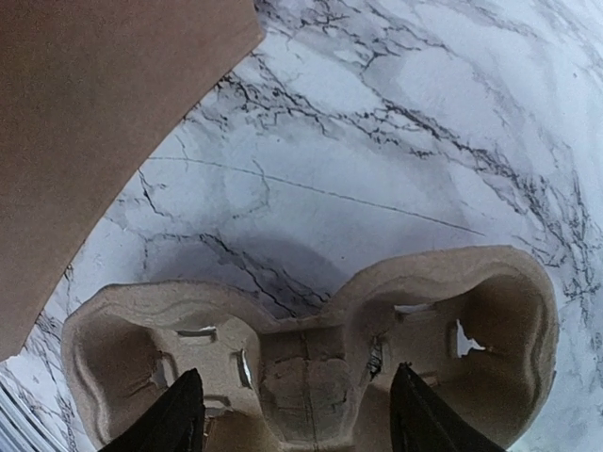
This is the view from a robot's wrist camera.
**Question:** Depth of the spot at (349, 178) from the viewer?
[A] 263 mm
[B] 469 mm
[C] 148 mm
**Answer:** [C]

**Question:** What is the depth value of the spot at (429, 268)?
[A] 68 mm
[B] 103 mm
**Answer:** [B]

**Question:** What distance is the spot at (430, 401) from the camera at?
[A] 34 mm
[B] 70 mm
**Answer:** [B]

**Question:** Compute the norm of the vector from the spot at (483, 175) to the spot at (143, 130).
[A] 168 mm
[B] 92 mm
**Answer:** [A]

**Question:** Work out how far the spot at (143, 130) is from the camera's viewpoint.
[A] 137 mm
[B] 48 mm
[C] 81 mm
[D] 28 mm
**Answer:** [A]

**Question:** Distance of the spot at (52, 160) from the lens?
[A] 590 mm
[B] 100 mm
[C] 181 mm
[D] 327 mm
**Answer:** [B]

